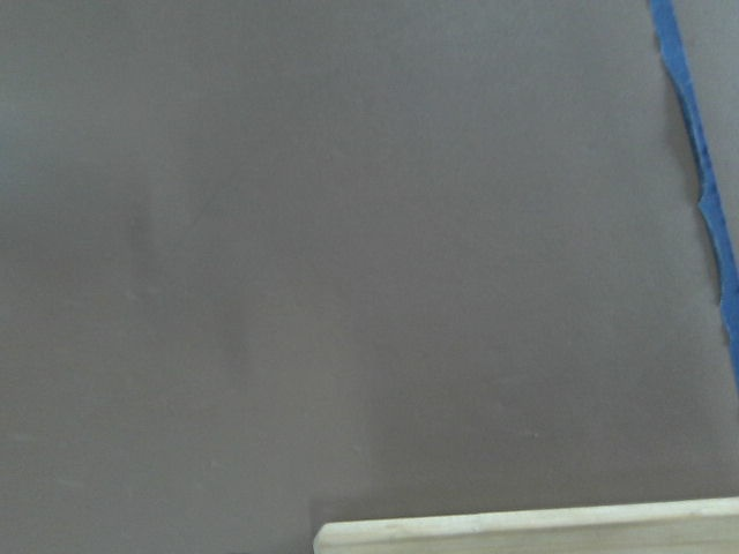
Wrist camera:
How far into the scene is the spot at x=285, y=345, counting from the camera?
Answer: 24.6 cm.
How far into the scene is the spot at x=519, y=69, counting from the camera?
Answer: 24.6 cm.
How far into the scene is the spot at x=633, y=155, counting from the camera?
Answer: 23.5 cm.
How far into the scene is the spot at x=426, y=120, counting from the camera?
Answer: 24.9 cm.
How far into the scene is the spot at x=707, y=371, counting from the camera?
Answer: 22.1 cm.
